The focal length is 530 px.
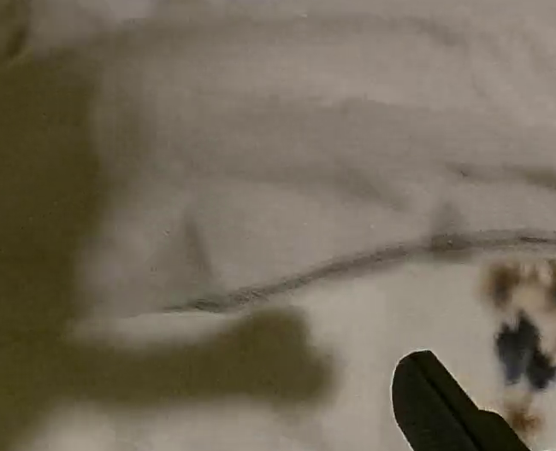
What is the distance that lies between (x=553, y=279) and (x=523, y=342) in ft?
0.062

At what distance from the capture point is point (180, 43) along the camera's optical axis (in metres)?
0.130

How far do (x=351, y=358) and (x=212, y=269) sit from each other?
0.140 ft

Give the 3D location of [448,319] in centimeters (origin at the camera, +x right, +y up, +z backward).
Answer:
(4.5, -2.4, -13.0)

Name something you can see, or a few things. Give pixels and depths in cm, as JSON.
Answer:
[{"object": "pale beige garment", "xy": [341, 133], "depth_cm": 13.2}]

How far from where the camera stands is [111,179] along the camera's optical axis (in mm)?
129

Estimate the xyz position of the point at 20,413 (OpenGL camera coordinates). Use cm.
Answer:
(-7.2, -5.6, -13.3)

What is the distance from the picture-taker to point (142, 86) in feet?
0.425

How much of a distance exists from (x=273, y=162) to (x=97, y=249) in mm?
51

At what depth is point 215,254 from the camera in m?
0.126

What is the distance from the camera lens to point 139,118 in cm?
12.9

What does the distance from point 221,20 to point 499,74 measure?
0.255 ft

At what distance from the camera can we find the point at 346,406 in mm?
138

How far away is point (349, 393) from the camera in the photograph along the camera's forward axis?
0.133 meters

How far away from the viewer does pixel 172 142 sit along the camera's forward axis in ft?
0.424
